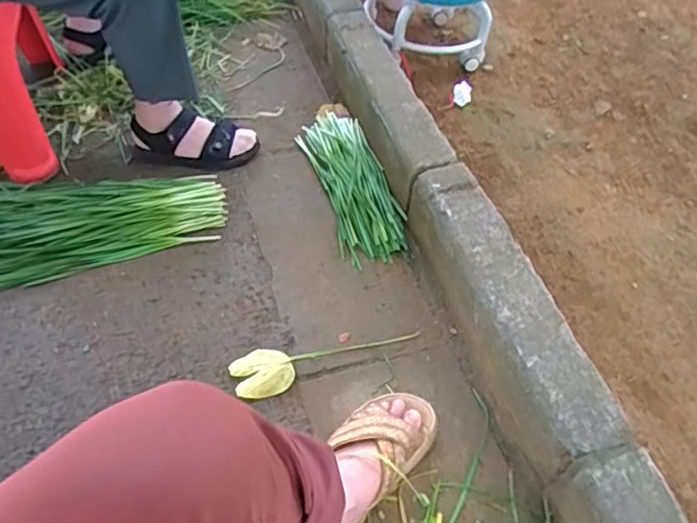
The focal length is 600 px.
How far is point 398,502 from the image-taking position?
0.747 metres

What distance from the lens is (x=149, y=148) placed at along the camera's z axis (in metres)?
1.110

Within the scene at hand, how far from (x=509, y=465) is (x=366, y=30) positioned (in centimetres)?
84.4

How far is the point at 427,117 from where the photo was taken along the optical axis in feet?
3.383

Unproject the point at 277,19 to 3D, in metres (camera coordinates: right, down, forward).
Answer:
(-0.170, -0.578, 1.431)

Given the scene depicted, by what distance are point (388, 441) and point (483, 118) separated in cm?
75.3

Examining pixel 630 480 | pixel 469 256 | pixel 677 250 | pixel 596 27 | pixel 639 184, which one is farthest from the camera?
pixel 596 27

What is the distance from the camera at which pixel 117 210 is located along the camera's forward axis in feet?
3.241

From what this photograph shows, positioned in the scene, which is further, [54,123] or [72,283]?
[54,123]

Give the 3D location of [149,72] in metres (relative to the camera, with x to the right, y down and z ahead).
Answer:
(-0.336, -0.319, 1.013)

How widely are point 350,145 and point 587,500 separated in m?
0.712

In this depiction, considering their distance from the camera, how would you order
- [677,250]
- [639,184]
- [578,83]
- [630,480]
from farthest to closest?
[578,83]
[639,184]
[677,250]
[630,480]

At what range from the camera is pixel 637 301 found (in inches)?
38.18

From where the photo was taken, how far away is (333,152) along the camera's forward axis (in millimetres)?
1119

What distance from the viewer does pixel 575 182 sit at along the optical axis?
1.136 m

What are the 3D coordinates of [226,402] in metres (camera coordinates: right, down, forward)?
(-0.073, 0.085, 0.361)

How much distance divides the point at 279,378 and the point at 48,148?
2.092 feet

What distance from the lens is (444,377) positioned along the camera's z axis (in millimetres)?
871

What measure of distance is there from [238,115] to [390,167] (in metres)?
0.360

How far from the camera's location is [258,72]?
4.303ft

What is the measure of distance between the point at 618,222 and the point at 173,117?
815 millimetres

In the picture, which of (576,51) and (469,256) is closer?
(469,256)
